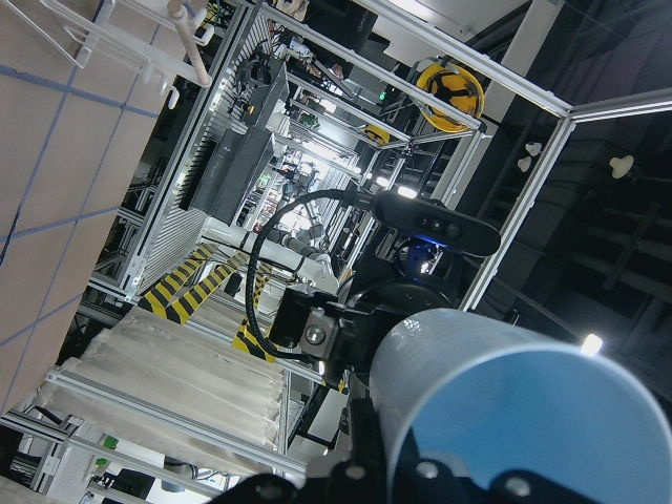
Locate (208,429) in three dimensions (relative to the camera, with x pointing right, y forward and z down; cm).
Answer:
(-38.3, 142.8, 51.7)

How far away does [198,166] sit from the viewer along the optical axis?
1.920 metres

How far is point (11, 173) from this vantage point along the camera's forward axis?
661mm

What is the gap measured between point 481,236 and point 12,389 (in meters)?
1.126

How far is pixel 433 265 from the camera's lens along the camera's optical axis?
33.3 cm

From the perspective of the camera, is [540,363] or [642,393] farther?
[540,363]

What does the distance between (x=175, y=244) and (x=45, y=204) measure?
1496 millimetres

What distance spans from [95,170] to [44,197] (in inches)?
6.67

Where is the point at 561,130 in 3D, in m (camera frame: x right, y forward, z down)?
(0.553, 1.210, -0.307)

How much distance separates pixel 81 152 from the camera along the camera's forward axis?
84.9 centimetres

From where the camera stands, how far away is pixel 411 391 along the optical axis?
5.10 inches

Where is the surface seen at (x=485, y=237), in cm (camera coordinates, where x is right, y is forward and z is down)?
(9.7, 32.1, -1.1)

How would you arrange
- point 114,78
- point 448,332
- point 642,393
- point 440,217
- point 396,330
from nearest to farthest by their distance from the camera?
1. point 642,393
2. point 448,332
3. point 396,330
4. point 440,217
5. point 114,78

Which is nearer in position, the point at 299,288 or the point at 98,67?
the point at 299,288

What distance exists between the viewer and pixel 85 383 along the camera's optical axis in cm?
129.3

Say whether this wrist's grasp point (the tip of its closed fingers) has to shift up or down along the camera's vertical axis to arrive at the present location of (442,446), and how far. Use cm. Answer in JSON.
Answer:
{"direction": "down", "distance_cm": 1.9}

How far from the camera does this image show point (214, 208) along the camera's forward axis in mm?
1974

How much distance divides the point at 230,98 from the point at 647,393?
6.384ft

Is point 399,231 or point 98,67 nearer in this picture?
point 399,231

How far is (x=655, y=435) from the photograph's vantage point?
4.90 inches

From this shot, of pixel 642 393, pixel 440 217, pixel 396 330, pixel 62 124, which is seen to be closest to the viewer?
pixel 642 393

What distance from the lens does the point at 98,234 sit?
113.9 cm

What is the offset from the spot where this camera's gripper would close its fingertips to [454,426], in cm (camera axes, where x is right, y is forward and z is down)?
(3.4, 3.4, 1.2)

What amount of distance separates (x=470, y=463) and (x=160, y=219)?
1.724 m

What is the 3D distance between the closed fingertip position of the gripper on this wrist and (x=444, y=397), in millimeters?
44

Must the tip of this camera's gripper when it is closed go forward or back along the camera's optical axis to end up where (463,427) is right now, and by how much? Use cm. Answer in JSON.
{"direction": "forward", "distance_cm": 3.4}

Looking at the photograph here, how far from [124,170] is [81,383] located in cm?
59.6
